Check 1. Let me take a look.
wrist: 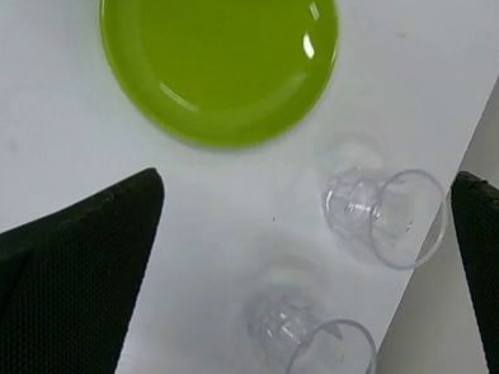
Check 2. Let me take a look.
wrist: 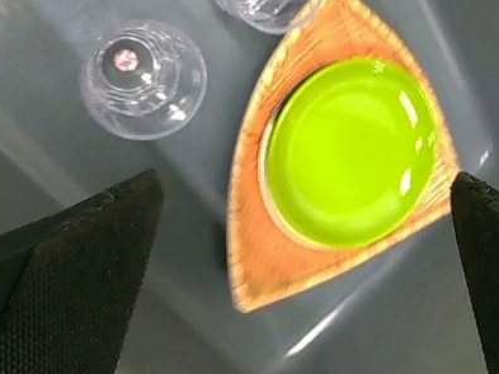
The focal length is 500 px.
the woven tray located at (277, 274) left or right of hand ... left
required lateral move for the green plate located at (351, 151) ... right
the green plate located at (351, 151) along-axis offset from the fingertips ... 151 millimeters
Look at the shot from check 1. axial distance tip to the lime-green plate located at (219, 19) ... 153 millimeters
